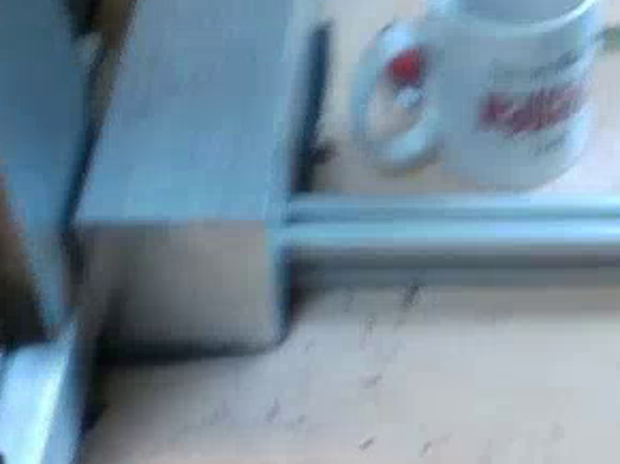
what is distance of the white mug at [505, 52] to the camera
[cm] Number only.
58.3
what is distance of the point at [394, 407] to the camera
[cm] Number only.
55.6
what is distance of the point at [345, 242] to the camera
[cm] Number only.
58.7
what is distance of the point at [287, 101] to the camera
[cm] Number only.
59.9
what is distance of the point at [520, 302] to the camera
[cm] Number only.
59.1
what is distance of the point at [614, 306] to the camera
[cm] Number only.
58.4
